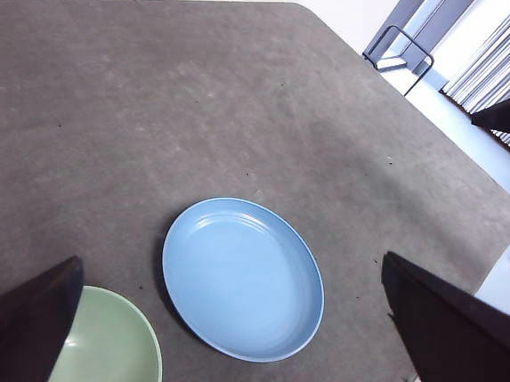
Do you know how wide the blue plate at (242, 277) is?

roughly 19.7 centimetres

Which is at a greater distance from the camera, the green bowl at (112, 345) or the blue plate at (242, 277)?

the blue plate

